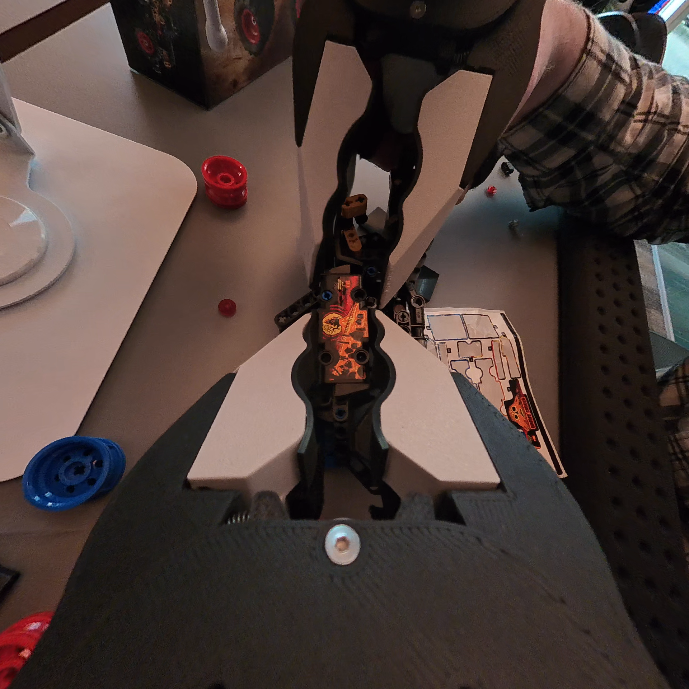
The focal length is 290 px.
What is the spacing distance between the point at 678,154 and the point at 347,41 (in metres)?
0.305

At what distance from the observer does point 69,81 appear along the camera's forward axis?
0.218 meters

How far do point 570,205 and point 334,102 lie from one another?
30.5cm

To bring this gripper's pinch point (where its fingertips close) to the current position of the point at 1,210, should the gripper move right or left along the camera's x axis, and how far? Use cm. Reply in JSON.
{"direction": "left", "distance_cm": 19.4}

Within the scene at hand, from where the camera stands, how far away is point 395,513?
18.0 cm

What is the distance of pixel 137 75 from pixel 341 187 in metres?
0.248

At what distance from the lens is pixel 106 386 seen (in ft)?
0.526

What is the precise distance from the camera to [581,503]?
0.688 ft

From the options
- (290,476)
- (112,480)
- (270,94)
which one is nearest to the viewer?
(290,476)

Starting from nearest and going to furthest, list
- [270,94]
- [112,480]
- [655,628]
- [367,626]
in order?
[367,626] → [112,480] → [655,628] → [270,94]

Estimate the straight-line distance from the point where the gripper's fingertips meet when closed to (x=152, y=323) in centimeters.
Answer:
12.1

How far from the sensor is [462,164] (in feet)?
0.400

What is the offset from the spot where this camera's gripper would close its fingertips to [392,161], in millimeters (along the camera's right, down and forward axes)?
(28, -93, 20)

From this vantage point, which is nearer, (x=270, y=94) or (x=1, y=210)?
(x=1, y=210)

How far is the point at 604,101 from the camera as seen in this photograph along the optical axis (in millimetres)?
215

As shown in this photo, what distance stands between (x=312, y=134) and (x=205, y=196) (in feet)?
0.423

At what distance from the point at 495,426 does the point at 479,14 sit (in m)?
0.147

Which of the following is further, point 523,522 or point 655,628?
point 655,628

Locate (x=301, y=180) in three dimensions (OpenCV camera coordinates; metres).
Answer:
(-0.020, -0.077, 0.137)

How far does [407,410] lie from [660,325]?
7.446 ft

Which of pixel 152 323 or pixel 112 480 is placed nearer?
pixel 112 480

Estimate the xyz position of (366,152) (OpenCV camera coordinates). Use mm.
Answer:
(13, -110, 166)

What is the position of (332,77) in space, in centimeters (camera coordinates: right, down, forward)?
(-0.5, -11.4, 12.4)

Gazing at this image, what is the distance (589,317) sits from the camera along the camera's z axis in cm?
27.2

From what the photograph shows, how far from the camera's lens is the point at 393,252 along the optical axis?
134 mm

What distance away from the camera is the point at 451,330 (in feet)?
0.801

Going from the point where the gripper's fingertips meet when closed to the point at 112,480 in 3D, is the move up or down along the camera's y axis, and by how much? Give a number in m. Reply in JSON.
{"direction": "down", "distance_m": 0.082}
